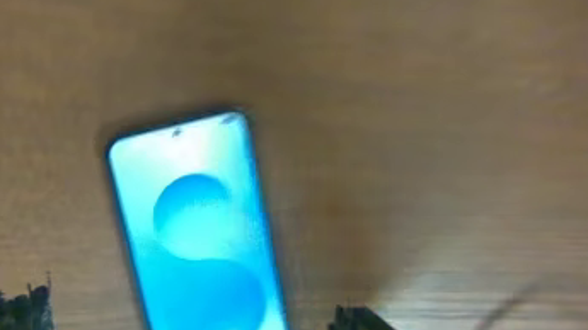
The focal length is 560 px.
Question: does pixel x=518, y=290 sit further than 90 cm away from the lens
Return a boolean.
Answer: False

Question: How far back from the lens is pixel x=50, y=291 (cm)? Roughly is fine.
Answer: 27 cm

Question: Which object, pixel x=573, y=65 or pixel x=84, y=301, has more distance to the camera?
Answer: Pixel x=573, y=65

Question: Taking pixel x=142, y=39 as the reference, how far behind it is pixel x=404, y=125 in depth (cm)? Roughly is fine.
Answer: 7 cm

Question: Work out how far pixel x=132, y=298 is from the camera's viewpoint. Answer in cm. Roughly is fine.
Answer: 29 cm

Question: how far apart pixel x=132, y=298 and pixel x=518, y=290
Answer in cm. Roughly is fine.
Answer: 26 cm

